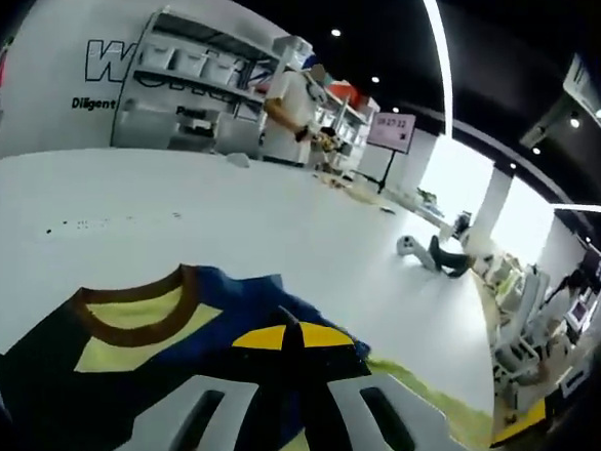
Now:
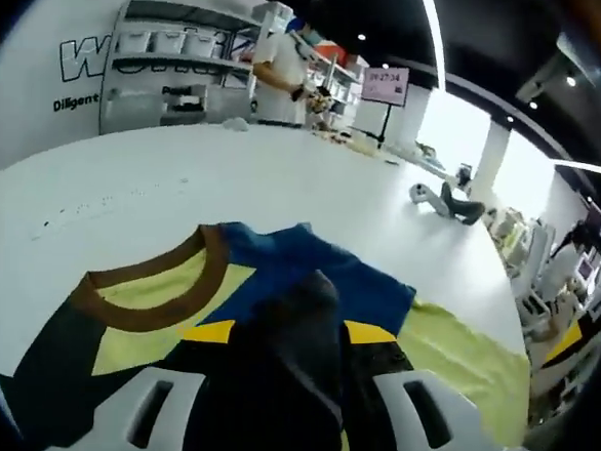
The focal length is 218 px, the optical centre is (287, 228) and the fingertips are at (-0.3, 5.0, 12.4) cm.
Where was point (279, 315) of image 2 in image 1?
[230, 359]
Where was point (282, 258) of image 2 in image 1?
[247, 305]
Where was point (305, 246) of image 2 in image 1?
[269, 297]
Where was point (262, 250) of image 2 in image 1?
[230, 295]
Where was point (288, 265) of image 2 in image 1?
[251, 312]
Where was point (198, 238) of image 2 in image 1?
[178, 276]
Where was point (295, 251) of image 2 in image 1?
[260, 300]
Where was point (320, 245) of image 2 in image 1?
[283, 298]
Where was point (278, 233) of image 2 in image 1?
[248, 281]
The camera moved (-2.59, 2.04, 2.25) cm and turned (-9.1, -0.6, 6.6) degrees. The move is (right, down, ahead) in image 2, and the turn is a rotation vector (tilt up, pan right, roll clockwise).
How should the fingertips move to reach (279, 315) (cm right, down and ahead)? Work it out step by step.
Same point in image 1: (230, 359)
Lens distortion: too large to triangulate
Depth: about 11.9 cm
Right of the camera: about -0.4 cm
Down from the camera: about 5.1 cm
From the fingertips = (right, down, depth) - fingertips = (-0.4, 5.1, 11.9) - (-0.3, 5.0, 12.4) = (-0.1, 0.1, -0.5) cm
Between the fingers? yes
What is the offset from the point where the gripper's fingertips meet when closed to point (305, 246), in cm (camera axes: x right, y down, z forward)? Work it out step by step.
Same point in image 1: (269, 297)
Lens distortion: small
Corrected for the turn = (269, 297) rotated by (9.1, 0.6, -6.6) degrees = (278, 262)
Disparity in x = 278 - 305 = -27 px
Pixels from centre = 278 - 287 = -9 px
Depth = (focal length * move right - pixels from centre * move ahead) / disparity = (218 * (-2.59) - (-9) * 2.25) / (-27) = (-564.62 - (-20.25)) / (-27) = -544.37 / (-27) = 20.2 cm
Right of the camera = (x - centre x) * depth / focal length = (305 - 287) * 20.2 / 218 = 1.7 cm
Down from the camera = (y - centre y) * depth / focal length = (246 - 228) * 20.2 / 218 = 1.7 cm
From the fingertips = (right, down, depth) - fingertips = (1.7, 1.7, 20.2) - (-0.3, 5.0, 12.4) = (2.0, -3.3, 7.8) cm
Between the fingers? no
